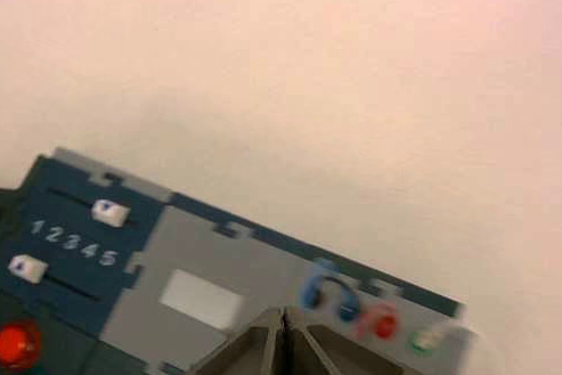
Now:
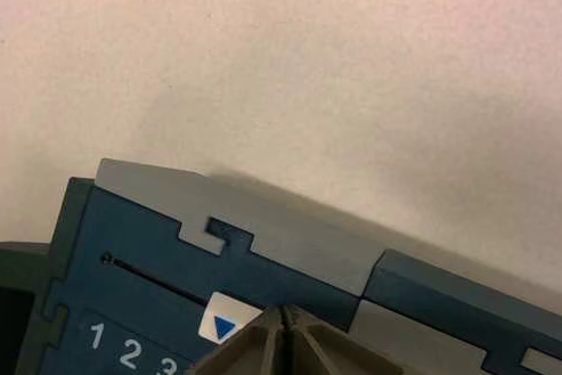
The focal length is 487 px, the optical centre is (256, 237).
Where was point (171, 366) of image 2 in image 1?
[74, 238]
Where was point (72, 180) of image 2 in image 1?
[39, 157]
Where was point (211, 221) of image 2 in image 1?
[106, 174]
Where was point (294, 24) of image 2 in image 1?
[164, 119]
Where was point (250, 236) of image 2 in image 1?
[121, 180]
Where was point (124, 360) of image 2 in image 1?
[49, 238]
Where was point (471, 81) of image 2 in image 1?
[245, 151]
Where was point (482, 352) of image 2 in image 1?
[212, 222]
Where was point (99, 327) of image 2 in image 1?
[40, 222]
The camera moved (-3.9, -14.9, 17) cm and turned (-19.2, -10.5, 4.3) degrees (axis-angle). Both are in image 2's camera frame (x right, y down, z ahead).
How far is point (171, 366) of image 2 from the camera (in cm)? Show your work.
In image 1: (74, 238)
Lens distortion: small
Without the rotation = (74, 238) rotated by (19.2, 10.5, -4.3) degrees = (159, 83)
Shift in y = 83 - 366 = -283 px
Pixels from centre = 83 - 237 = -154 px
Depth = (focal length * move down - pixels from centre * move ahead) / shift = (487 * (-14.9) - (-154) * 17) / (-283) = (-7256.3 - (-2618)) / (-283) = -4638.3 / (-283) = 16.4 cm
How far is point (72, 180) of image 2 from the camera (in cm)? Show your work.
In image 1: (39, 157)
Lens distortion: small
Without the rotation = (39, 157) rotated by (19.2, 10.5, -4.3) degrees = (110, -1)
Shift in y = -1 - 180 = -181 px
Pixels from centre = -1 - 237 = -238 px
Depth = (focal length * move down - pixels from centre * move ahead) / shift = (487 * (-14.9) - (-238) * 17) / (-181) = (-7256.3 - (-4046)) / (-181) = -3210.3 / (-181) = 17.7 cm
